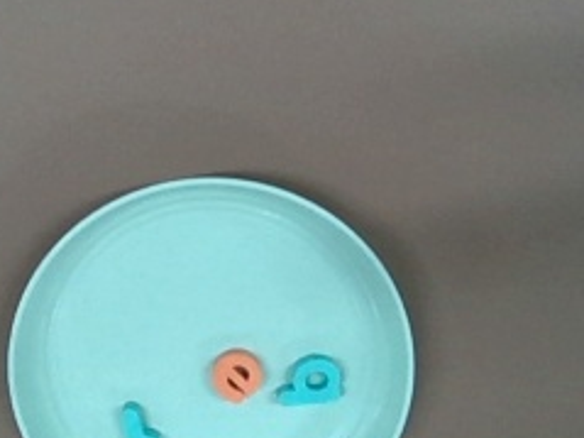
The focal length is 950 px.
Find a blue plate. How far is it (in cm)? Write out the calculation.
Location: (194, 270)
Endpoints: (10, 367), (411, 367)
Span in pixels = 411 - 10 = 401 px
True span ≈ 19.7 cm
Distance = focal length * true span / span in pixels = 950 * 19.7 / 401 = 46.7 cm
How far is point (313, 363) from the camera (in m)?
0.475
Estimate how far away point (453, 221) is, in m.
0.466
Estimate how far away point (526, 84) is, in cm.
45.1
